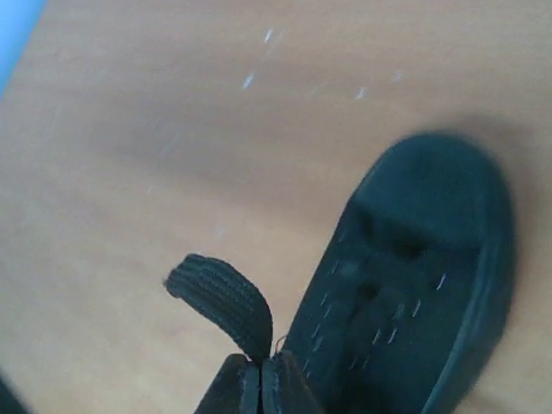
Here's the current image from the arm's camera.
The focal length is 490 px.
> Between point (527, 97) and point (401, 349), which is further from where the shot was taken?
Of the pair point (401, 349) and point (527, 97), the one farther out is point (527, 97).
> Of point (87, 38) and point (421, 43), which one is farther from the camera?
Between point (421, 43) and point (87, 38), the one lying at greater depth is point (87, 38).
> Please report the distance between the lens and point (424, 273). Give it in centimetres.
The distance between the lens and point (424, 273) is 22.2 cm.
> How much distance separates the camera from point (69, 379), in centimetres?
The camera is separated from point (69, 379) by 39.6 cm.
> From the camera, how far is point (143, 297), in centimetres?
The image puts point (143, 297) at a depth of 37.6 cm.
